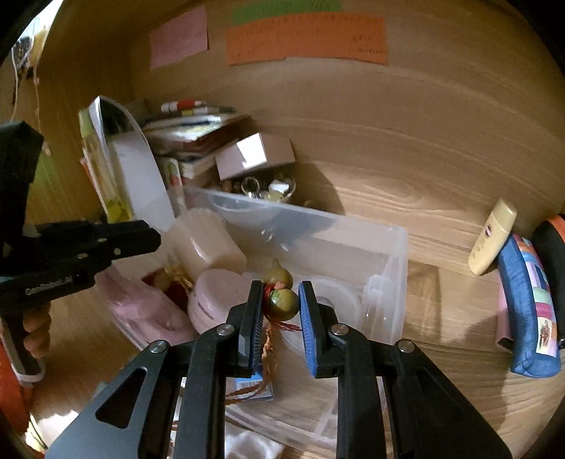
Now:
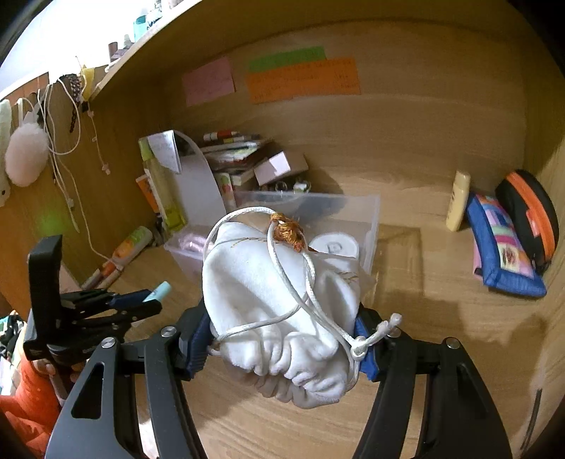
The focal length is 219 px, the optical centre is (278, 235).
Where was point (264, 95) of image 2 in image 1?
[245, 54]
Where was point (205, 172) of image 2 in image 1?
[146, 156]
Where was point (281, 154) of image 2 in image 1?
[256, 138]
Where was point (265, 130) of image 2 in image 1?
[241, 102]
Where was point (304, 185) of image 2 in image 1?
[286, 187]
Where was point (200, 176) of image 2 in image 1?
[142, 160]
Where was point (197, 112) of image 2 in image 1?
[161, 76]
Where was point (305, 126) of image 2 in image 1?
[298, 101]
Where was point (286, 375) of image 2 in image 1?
out of view
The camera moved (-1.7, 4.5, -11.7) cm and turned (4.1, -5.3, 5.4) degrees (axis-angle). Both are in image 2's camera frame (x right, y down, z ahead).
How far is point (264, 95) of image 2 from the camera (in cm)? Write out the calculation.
Same point in image 1: (245, 54)
Lens distortion: too large to triangulate
Depth by eye ≈ 34.6 cm
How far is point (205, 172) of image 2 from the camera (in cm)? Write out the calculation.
Same point in image 1: (146, 156)
Lens distortion: too large to triangulate
Depth by eye ≈ 35.2 cm
